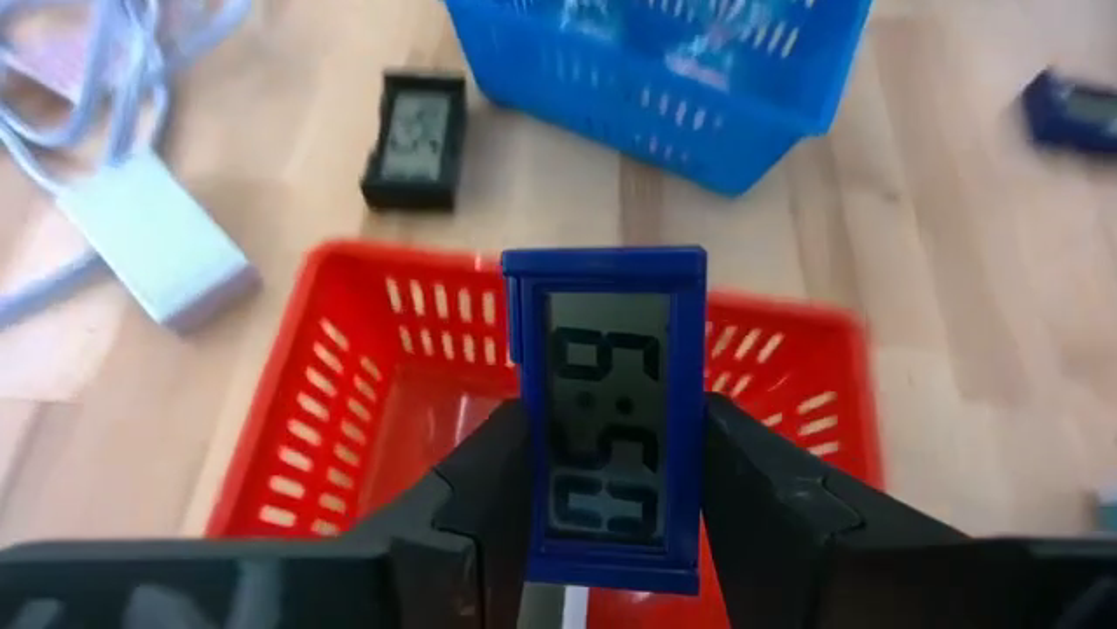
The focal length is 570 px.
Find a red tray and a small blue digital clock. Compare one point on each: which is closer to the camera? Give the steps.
Red tray: at (351, 374), depth ≈ 16.7 cm
Small blue digital clock: at (603, 411), depth ≈ 9.5 cm
Comparison: 9.5 < 16.7
Closer to the camera: small blue digital clock
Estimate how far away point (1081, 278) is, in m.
0.238
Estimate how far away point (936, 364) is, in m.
0.215
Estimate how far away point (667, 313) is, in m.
0.090
